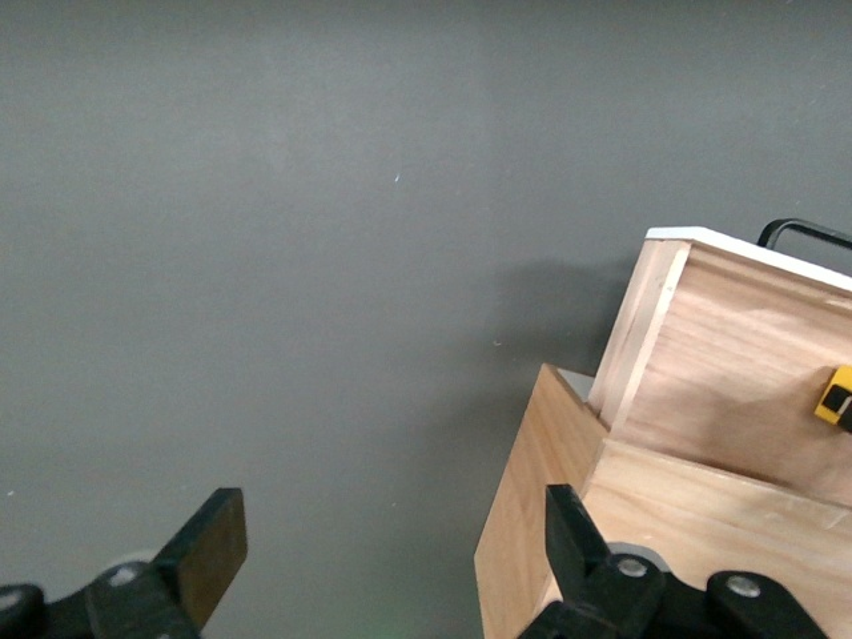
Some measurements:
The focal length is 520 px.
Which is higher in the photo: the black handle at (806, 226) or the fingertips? the black handle at (806, 226)
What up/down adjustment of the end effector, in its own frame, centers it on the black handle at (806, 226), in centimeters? up: 11.8
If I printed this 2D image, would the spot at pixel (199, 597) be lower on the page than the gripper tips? yes
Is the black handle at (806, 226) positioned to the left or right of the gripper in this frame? right
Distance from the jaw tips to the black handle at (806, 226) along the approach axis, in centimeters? 24.6
